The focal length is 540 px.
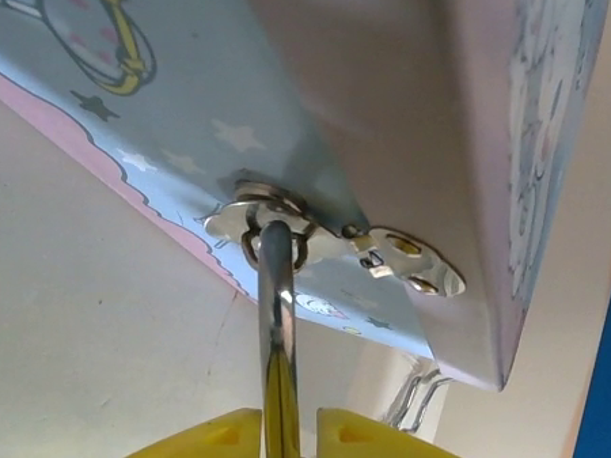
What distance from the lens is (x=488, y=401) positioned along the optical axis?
59.2 cm

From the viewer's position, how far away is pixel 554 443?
55.9 centimetres

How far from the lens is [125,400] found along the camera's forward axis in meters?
0.123

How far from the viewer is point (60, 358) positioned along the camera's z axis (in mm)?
104

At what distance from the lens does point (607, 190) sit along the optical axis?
24.23 inches

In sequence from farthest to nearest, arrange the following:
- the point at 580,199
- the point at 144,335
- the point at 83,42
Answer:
the point at 580,199
the point at 144,335
the point at 83,42

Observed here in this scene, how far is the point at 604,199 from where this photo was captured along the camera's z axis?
2.010 feet

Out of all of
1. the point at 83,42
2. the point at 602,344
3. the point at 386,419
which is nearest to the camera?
the point at 83,42

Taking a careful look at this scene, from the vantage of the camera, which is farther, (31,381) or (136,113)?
(31,381)

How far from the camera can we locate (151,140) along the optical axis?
0.078 metres

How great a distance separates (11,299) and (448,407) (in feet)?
1.918

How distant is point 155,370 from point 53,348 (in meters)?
0.034

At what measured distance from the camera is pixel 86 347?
0.109 meters

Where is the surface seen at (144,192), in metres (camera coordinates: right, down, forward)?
(-0.031, -0.007, 0.101)

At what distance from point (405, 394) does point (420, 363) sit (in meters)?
0.032

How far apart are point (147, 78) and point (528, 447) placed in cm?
61.6

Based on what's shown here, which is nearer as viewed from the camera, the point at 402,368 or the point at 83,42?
the point at 83,42

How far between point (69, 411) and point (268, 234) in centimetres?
6.4

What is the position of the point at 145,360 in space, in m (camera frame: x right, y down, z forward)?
(-0.039, 0.032, 0.127)

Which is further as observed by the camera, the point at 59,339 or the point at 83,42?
the point at 59,339

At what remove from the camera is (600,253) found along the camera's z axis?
59.8 centimetres

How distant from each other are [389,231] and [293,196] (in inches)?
0.57

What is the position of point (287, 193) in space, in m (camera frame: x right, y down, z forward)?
(-0.003, -0.005, 0.077)
